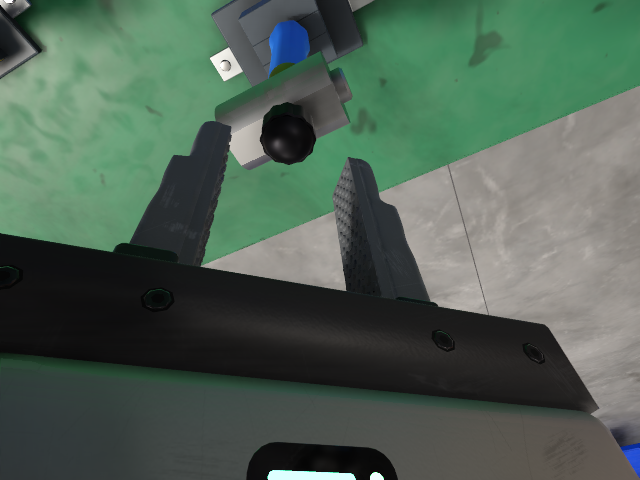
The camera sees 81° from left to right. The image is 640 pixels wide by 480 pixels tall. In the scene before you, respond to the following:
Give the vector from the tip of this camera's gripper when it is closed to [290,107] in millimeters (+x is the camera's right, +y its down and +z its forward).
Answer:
(1, -27, 12)

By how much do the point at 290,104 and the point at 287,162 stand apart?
0.083ft

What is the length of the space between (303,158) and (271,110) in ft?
0.08

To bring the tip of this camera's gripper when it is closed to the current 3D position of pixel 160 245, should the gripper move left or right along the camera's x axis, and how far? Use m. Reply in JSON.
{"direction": "left", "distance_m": 0.022}

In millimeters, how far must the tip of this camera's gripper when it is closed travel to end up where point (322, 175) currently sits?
286

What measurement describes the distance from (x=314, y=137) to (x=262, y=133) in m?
0.02

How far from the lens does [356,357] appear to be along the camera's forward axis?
61 mm

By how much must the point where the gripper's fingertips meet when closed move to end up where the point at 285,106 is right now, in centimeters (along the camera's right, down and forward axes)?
(-0.1, -2.7, 1.3)

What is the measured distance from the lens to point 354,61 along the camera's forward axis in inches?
13.89

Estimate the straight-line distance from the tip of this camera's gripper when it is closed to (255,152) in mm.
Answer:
42

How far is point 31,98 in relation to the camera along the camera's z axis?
0.36m

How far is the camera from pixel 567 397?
6.8cm

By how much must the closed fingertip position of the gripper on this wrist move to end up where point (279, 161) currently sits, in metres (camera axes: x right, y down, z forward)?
(-0.004, -0.004, 0.017)

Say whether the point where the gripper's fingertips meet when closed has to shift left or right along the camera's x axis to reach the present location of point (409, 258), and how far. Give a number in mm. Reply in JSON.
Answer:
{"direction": "right", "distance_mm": 40}

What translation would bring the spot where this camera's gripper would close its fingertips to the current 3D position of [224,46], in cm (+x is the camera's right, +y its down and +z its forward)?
(-7.3, -14.5, 18.9)

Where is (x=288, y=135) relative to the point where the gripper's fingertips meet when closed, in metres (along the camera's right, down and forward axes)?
(0.000, -0.013, 0.007)

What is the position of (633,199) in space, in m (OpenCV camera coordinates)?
(1.269, -0.164, 1.508)

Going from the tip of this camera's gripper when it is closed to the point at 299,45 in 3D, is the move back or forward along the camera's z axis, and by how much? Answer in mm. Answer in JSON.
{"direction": "forward", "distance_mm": 104}

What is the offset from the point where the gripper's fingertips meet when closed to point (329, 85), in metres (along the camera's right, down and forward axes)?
(0.018, -0.038, 0.017)

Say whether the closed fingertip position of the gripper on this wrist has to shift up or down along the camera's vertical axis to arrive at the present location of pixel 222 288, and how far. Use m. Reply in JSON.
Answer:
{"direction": "down", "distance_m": 0.039}
